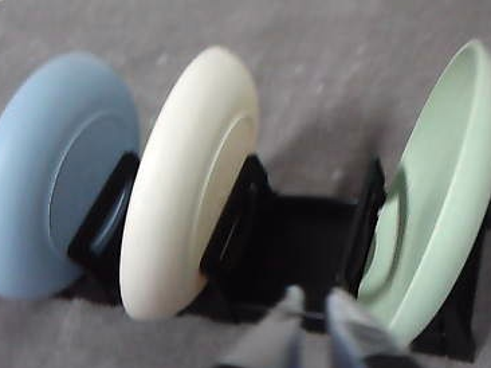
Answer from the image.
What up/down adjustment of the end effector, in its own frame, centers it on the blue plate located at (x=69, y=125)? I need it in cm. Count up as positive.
-4.0

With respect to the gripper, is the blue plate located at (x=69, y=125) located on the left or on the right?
left

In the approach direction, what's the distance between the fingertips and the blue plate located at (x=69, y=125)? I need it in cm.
30.3

